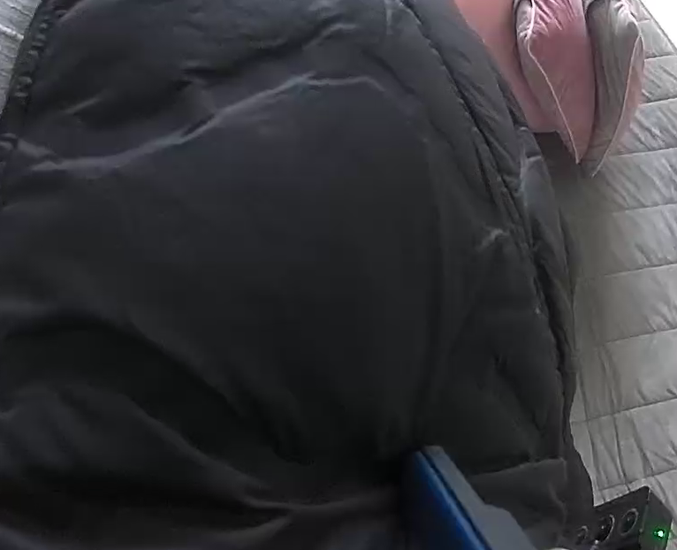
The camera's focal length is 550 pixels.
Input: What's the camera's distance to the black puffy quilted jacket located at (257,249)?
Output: 8.9 cm.
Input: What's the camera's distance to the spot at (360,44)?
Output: 10.7 cm.
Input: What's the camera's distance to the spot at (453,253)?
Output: 11.0 cm.
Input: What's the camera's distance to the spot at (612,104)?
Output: 93.7 cm.
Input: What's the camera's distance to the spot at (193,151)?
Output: 8.8 cm.
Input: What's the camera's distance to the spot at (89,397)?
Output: 7.9 cm.
